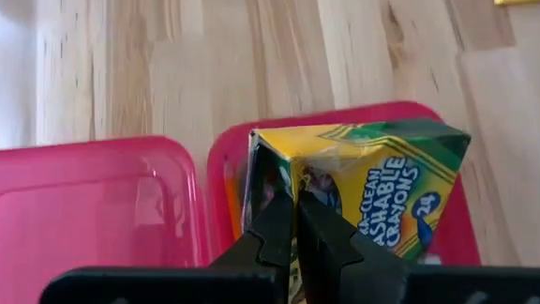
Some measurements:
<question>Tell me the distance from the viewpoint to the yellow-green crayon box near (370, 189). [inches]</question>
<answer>4.4</answer>
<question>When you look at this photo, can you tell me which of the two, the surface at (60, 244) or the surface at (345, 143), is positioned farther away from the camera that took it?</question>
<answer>surface at (60, 244)</answer>
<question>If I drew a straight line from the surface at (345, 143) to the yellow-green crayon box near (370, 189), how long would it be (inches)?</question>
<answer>0.8</answer>
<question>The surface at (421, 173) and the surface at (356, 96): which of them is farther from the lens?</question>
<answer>surface at (356, 96)</answer>
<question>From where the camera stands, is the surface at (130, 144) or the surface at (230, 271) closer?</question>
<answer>surface at (230, 271)</answer>
